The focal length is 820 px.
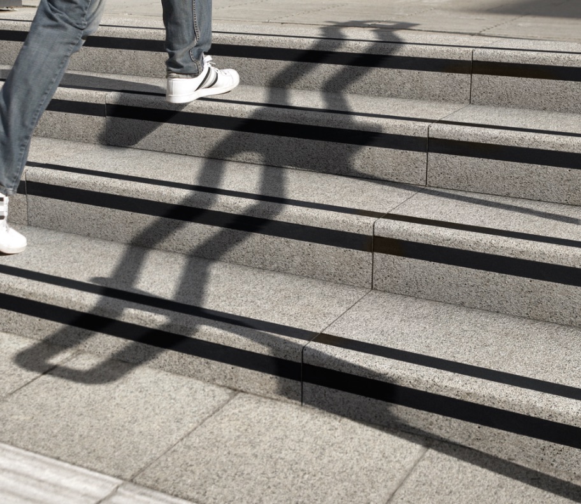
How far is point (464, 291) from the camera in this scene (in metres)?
2.48

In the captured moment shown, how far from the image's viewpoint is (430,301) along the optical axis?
8.31 ft

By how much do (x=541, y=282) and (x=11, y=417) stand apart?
1.55 meters

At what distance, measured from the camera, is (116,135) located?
135 inches

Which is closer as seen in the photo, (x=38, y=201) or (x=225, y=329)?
(x=225, y=329)

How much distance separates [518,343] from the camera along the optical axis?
226cm

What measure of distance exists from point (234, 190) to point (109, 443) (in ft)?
3.48

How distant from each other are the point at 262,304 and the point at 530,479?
0.94 meters

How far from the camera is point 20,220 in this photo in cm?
318

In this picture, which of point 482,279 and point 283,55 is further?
point 283,55

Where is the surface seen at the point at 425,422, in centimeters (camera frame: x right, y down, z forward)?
(36, 45, 215)

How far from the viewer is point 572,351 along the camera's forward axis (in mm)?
2213

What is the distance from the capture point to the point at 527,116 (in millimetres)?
3010

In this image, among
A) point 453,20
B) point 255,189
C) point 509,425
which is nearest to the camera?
point 509,425

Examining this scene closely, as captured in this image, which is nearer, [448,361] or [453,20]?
[448,361]

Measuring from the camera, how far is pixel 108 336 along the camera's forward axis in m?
2.56

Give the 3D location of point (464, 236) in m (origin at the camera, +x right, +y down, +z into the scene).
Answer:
(0.52, -0.05, 2.44)

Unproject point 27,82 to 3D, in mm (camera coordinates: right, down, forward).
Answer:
(-682, -440, 2117)

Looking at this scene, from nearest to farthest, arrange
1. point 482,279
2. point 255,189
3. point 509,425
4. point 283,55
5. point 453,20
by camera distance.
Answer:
1. point 509,425
2. point 482,279
3. point 255,189
4. point 283,55
5. point 453,20

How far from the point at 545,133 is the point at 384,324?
912 millimetres

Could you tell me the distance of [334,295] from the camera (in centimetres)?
258

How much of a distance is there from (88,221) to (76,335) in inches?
22.7

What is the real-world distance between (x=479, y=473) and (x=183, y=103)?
184cm
